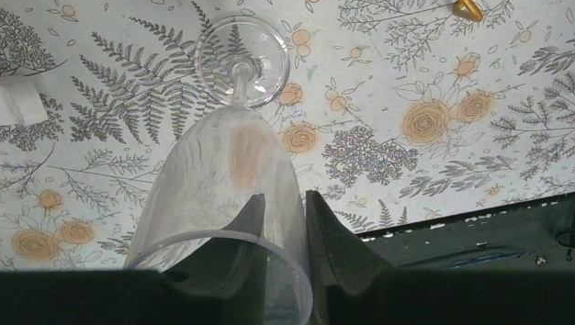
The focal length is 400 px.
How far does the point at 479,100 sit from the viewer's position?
318 millimetres

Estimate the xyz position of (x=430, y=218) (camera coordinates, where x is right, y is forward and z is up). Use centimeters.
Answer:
(13.9, 38.2, -5.5)

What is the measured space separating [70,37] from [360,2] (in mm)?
200

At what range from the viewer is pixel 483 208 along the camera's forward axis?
0.382 metres

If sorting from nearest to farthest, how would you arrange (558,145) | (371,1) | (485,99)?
1. (371,1)
2. (485,99)
3. (558,145)

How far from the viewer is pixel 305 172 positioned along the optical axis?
34.0 cm

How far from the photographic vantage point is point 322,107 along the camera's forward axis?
1.015 feet

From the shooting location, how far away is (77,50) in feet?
0.886

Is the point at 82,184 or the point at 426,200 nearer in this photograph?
the point at 82,184

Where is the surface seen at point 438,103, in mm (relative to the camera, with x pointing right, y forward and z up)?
(123, 316, 48)

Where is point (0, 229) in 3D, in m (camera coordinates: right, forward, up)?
(-0.248, 0.344, -0.058)

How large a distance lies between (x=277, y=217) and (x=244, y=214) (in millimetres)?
11

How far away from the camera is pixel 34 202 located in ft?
1.092

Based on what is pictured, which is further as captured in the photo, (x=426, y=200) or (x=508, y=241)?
(x=508, y=241)

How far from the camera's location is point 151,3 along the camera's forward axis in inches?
10.14

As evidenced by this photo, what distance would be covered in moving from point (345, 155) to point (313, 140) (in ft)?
0.105

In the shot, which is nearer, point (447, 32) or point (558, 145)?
point (447, 32)

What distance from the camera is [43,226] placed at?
347mm

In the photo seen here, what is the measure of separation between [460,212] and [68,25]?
36.6cm

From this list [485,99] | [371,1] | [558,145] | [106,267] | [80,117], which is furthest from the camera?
[106,267]

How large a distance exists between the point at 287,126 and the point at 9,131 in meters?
0.210

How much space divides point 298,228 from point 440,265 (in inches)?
13.80

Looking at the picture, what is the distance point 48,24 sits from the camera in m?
0.259
